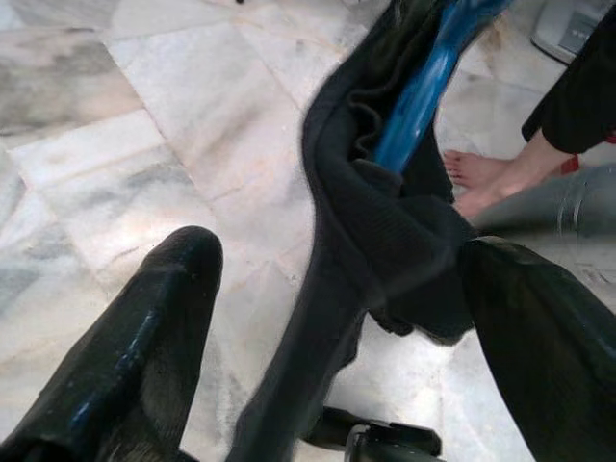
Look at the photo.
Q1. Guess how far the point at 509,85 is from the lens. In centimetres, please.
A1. 106.4 cm

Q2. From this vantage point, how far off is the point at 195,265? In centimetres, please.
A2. 7.8 cm

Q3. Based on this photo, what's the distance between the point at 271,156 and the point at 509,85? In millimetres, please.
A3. 689 mm

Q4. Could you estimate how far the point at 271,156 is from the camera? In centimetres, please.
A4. 93.3 cm

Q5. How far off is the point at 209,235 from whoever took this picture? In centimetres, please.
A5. 9.5 cm

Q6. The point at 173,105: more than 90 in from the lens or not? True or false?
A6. false

